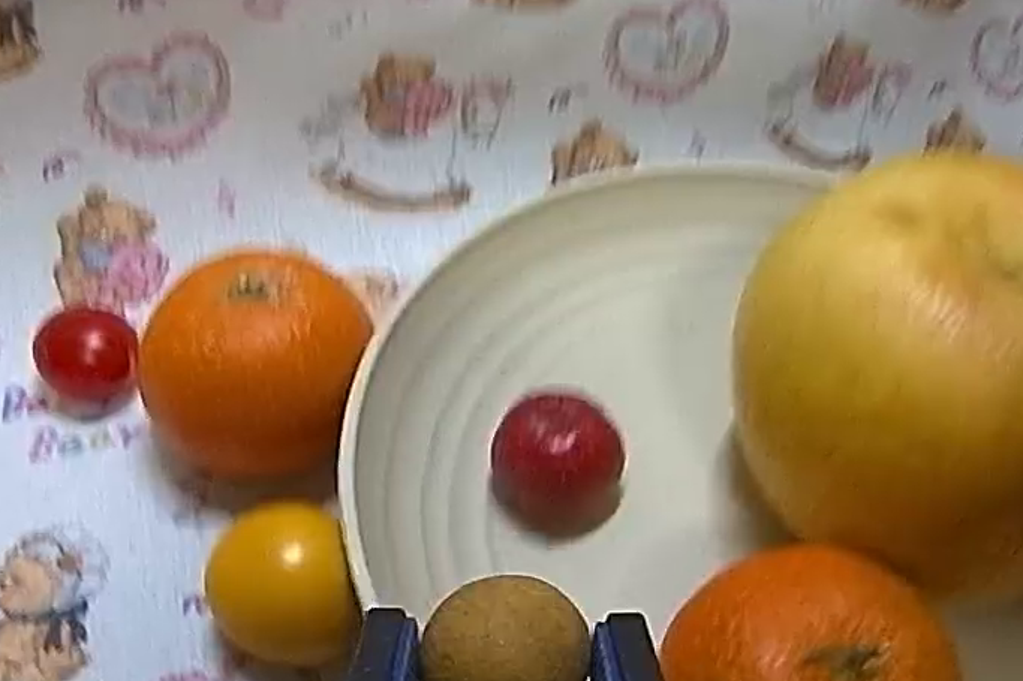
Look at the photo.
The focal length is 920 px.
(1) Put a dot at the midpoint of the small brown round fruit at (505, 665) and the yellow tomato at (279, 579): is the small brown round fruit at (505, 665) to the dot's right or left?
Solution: Right.
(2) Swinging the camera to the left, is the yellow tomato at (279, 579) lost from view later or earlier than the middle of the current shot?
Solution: Later.
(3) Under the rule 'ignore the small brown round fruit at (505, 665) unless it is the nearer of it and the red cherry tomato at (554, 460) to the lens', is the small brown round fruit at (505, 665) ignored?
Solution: No.
